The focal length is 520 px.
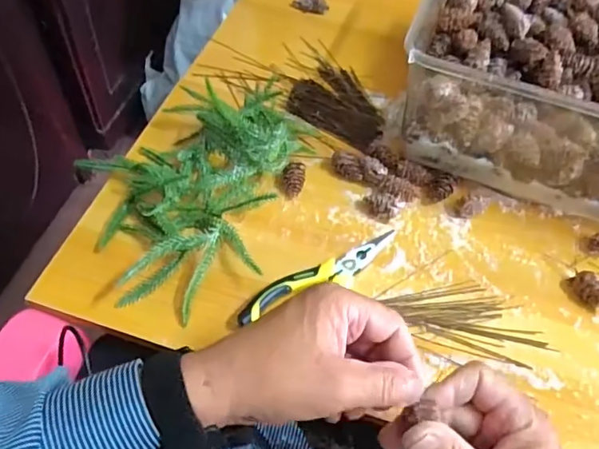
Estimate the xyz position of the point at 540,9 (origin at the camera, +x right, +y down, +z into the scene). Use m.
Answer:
(0.252, -0.225, 0.550)

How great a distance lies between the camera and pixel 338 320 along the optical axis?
292mm

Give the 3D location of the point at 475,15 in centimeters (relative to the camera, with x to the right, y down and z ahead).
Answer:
(18.0, -21.4, 53.7)

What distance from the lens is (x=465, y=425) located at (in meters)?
0.32

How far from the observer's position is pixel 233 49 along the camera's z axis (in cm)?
61.5

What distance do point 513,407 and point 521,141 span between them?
25.1cm

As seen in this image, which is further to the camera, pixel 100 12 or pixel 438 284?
pixel 100 12

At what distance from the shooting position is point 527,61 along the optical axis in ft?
1.74

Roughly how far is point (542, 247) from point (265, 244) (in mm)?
258

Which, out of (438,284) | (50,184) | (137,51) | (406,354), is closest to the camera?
(406,354)

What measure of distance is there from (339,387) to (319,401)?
0.01 meters

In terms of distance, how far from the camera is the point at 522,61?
1.743 feet

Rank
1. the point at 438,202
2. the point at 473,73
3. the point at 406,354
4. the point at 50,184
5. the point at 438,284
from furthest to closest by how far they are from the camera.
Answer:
1. the point at 50,184
2. the point at 438,202
3. the point at 438,284
4. the point at 473,73
5. the point at 406,354

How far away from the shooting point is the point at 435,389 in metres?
0.32

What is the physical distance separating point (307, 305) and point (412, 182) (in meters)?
0.25

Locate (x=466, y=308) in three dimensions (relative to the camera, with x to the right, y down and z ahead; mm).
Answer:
(142, 72, 446)

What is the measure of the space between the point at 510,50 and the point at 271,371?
0.43m

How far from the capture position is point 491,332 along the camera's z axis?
43.5 cm

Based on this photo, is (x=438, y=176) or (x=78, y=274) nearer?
(x=78, y=274)

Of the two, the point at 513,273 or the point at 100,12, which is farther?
the point at 100,12

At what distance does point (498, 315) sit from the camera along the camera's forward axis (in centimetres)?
44.4

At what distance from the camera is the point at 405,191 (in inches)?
19.42

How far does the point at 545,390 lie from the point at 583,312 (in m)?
0.09
